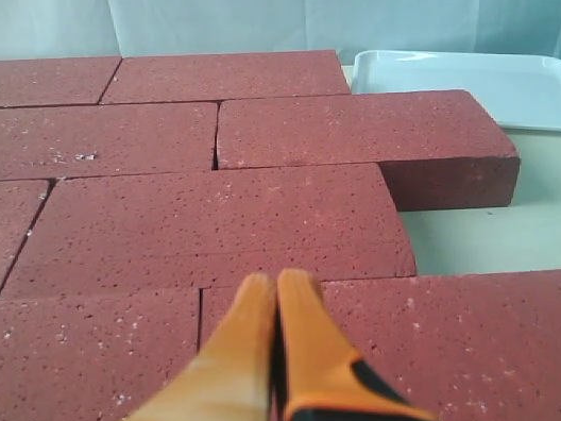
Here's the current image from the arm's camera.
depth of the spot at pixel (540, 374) About 25.6 centimetres from the camera.
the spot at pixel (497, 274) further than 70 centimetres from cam No.
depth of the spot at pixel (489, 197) Around 43.0 centimetres.
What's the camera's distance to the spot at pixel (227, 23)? The depth is 66.5 centimetres.
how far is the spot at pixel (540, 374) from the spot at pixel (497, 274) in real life Approximately 6.4 centimetres.
